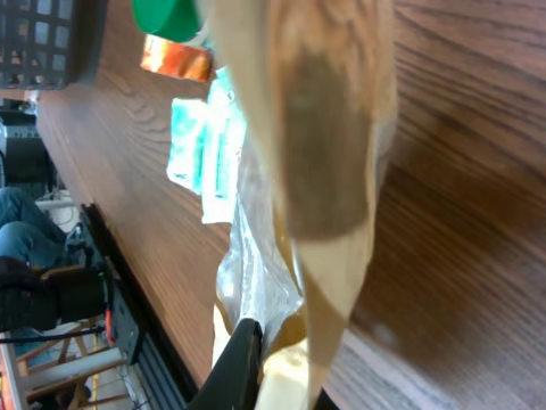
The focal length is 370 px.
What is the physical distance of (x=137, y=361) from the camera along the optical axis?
16.56 inches

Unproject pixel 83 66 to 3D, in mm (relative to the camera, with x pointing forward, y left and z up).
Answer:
(549, 287, 209)

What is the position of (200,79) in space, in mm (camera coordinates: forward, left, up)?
(321, 63, 110)

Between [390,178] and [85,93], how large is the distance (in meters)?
0.527

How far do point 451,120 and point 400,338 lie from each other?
0.120m

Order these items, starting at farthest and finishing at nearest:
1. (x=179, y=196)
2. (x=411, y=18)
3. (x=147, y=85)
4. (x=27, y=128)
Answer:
1. (x=27, y=128)
2. (x=147, y=85)
3. (x=179, y=196)
4. (x=411, y=18)

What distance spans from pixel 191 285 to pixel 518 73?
1.011 ft

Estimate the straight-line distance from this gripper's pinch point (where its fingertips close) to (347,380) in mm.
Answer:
166

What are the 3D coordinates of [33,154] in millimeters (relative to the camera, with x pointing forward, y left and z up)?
(2887, 1909, 403)

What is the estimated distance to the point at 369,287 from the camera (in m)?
0.219

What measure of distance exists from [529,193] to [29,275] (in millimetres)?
448

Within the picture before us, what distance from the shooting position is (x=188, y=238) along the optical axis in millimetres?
363

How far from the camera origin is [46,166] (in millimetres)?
2928

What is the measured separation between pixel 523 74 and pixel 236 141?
0.559 feet

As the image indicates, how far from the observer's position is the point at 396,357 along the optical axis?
0.683 feet

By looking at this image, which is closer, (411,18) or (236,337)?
(236,337)

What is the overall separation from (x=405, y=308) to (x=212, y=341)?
0.654 ft

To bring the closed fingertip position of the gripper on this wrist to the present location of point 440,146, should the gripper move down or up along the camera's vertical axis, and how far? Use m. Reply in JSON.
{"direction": "up", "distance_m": 0.064}

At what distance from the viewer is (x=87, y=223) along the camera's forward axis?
518mm

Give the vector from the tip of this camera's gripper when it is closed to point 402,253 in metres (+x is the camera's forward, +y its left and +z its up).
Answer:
(0.108, -0.072, 0.008)

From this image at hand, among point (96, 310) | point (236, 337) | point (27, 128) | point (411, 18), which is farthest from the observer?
point (27, 128)

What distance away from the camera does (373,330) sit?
21.8 centimetres

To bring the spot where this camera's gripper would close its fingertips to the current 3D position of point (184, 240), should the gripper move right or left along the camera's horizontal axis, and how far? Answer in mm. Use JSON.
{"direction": "left", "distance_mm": 87}

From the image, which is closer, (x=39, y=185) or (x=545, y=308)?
(x=545, y=308)

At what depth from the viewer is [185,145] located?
11.89 inches

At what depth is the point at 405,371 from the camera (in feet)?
0.672

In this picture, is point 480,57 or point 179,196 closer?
point 480,57
